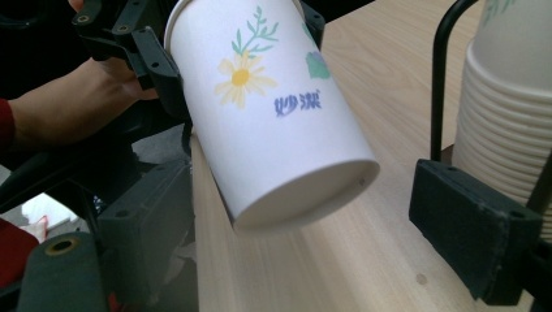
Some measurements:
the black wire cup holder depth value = 3.1 inches
